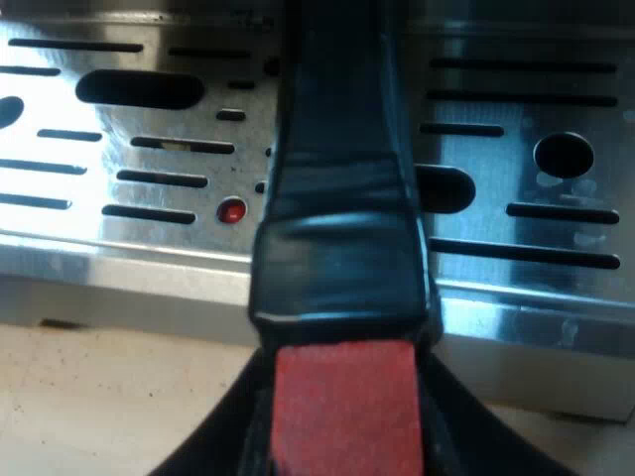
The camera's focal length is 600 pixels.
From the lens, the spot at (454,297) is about 0.19 m away.
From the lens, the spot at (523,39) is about 0.23 m away.
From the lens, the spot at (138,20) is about 0.27 m away.
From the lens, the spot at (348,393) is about 0.08 m away.
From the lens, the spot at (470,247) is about 0.20 m away.
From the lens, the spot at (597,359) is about 0.18 m away.
